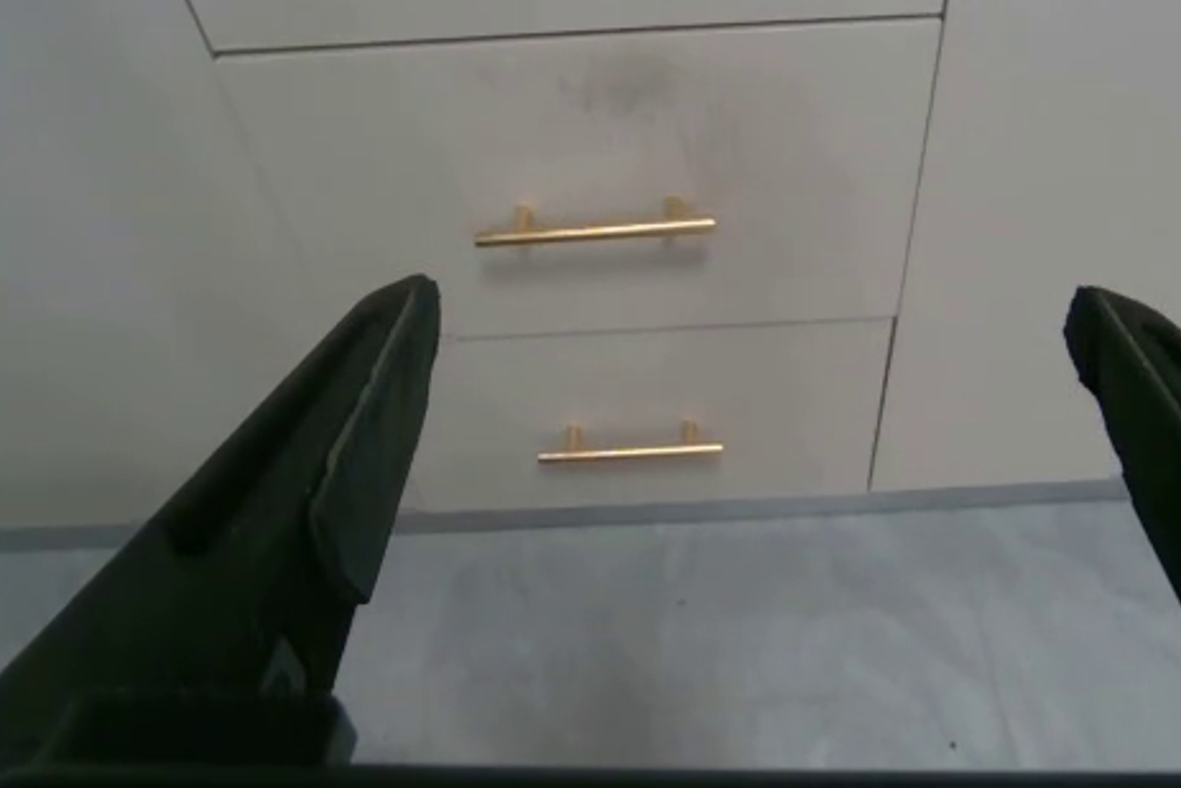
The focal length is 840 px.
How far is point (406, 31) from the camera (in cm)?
46.1
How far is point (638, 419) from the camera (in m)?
0.71
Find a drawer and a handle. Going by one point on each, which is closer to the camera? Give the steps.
Drawer: at (761, 123), depth ≈ 51.2 cm
Handle: at (692, 447), depth ≈ 72.0 cm
Compare the depths: 51.2 < 72.0
Answer: drawer
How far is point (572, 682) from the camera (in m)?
0.72
